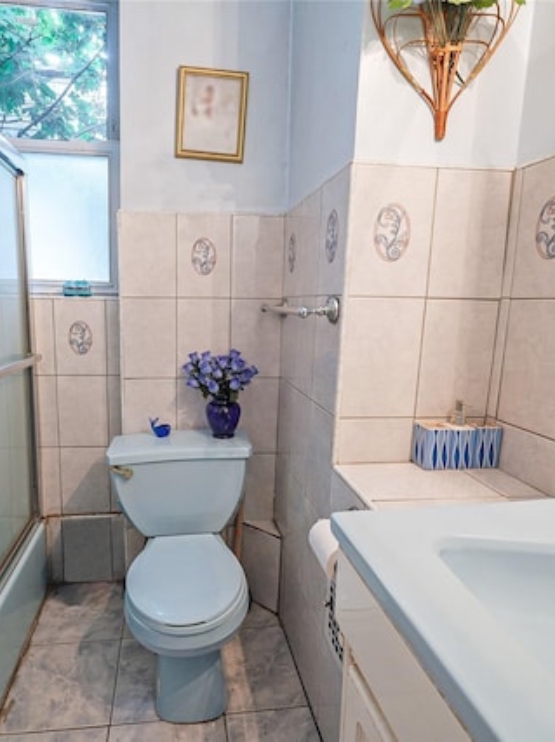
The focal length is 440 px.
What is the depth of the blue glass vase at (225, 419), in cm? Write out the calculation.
Edge pixels: (223, 399), (223, 439)
Real size ≈ 13.6 cm
Apparent size = 439 − 399 = 40 px
Depth = focal length × real size / apparent size = 440 × 13.6 / 40 = 149.6 cm
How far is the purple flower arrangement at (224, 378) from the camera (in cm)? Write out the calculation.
Edge pixels: (183, 372), (259, 372)
Real size ≈ 25.9 cm
Apparent size = 259 − 183 = 76 px
Depth = focal length × real size / apparent size = 440 × 25.9 / 76 = 149.9 cm
